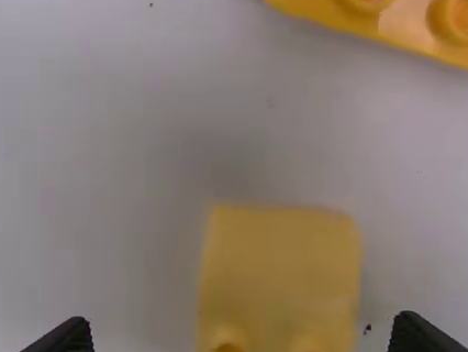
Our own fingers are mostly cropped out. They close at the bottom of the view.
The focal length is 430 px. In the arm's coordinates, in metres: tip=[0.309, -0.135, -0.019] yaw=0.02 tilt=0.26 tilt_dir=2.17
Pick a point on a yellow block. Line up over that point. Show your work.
Yellow block: at (276, 301)
Spot straight below the gripper: (242, 339)
Offset right in the image: about 0.007 m
Offset up in the image: about 0.013 m
Image right, in the arm's axes = (cos(yaw), sin(yaw)) = (cos(0.02), sin(0.02)) = (1.000, 0.020)
Image up, in the arm's axes = (-sin(yaw), cos(yaw)) = (-0.020, 1.000)
Move = offset right * image right + offset up * image up = 0.007 * (1.000, 0.020) + 0.013 * (-0.020, 1.000) = (0.007, 0.013) m
New position = tip + move = (0.309, -0.135) + (0.007, 0.013) = (0.316, -0.122) m
Length of the move = sqrt(0.007^2 + 0.013^2) = 0.015 m
Lined up already (within 0.02 m)? 0.015 < 0.02, so yes
